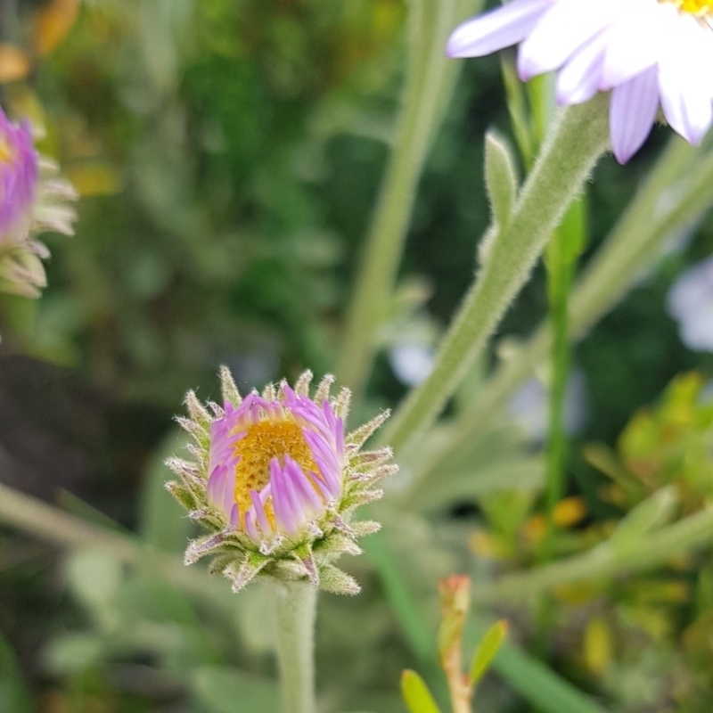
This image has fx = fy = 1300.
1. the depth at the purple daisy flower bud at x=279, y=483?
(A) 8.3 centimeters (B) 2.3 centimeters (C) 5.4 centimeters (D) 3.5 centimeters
(A)
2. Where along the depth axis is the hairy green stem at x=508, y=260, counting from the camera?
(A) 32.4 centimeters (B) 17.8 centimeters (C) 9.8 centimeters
(C)
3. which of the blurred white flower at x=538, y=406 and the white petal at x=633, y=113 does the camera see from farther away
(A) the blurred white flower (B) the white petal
(A)
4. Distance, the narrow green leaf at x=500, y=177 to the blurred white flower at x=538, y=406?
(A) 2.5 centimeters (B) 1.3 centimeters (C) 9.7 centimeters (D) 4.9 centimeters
(C)
